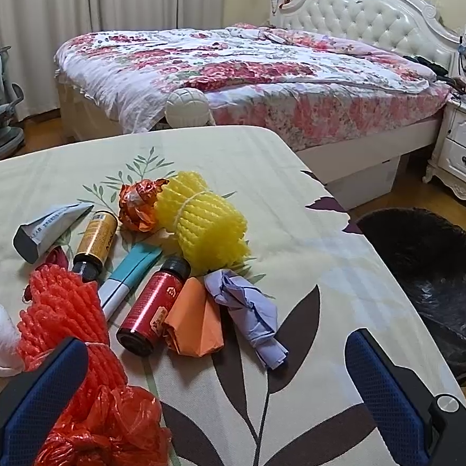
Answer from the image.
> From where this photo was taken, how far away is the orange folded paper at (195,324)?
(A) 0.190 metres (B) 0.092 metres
A
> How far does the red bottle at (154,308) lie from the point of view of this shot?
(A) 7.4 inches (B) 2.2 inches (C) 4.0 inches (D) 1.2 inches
A
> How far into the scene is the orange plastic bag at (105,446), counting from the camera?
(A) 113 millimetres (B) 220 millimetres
A
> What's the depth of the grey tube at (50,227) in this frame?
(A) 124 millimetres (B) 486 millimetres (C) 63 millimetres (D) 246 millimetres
D
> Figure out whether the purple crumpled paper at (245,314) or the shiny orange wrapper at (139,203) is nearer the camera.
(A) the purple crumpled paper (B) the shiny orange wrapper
A
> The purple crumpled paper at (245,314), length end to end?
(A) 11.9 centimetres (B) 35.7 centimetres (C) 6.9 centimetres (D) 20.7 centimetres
C
